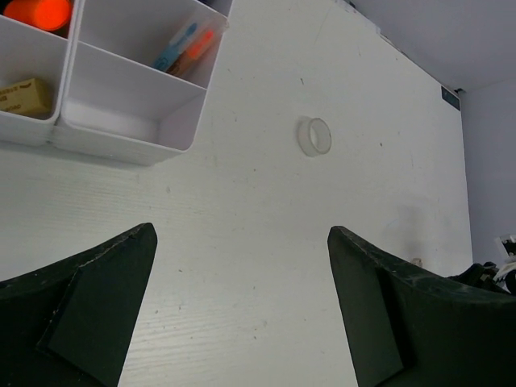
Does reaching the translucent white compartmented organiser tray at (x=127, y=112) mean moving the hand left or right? left
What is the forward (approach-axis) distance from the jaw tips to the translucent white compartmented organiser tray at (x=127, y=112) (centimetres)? 16.0
